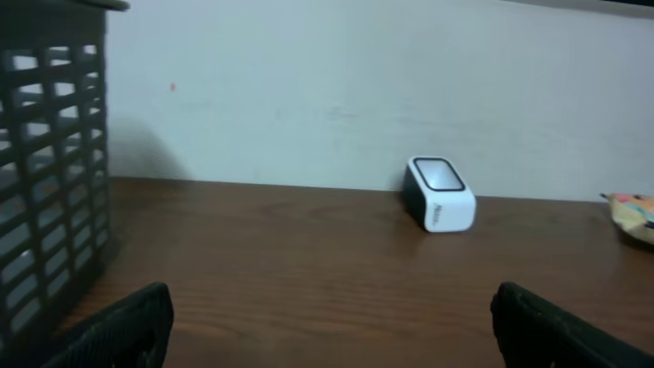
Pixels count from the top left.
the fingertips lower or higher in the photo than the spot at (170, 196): Lower
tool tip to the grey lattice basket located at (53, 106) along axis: 0.178 metres
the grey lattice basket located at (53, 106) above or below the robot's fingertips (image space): Above
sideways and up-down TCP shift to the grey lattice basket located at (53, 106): Left 0.208 metres; up 0.016 metres
